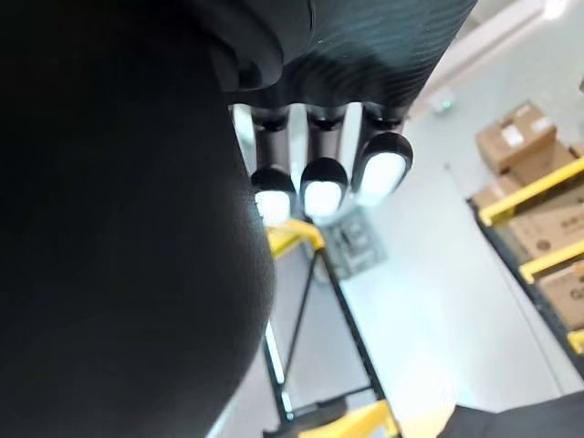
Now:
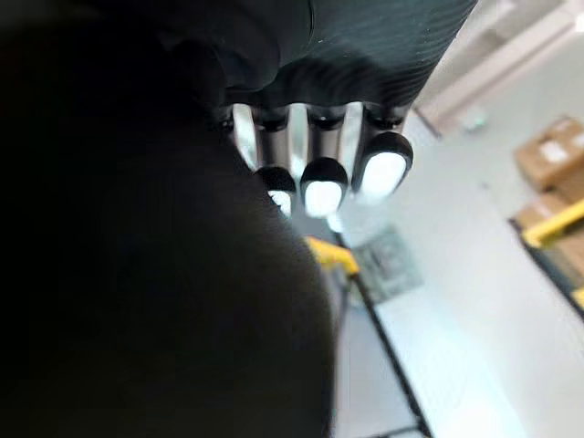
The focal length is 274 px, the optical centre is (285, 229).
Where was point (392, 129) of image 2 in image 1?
on the gripper
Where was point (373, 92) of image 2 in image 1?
on the gripper
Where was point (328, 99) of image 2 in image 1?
on the gripper
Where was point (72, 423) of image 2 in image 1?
on the gripper
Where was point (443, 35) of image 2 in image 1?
on the gripper
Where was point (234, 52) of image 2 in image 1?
on the gripper
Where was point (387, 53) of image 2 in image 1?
on the gripper
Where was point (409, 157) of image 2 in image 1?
on the gripper
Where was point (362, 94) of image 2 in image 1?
on the gripper
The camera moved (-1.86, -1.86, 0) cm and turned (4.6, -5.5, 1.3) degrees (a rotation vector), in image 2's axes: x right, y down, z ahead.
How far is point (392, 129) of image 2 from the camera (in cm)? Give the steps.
Match in image 1: it moves with the camera, so can't triangulate
Depth ≈ 10.4 cm
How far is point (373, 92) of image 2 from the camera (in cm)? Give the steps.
Match in image 1: it moves with the camera, so can't triangulate
Depth ≈ 8.5 cm
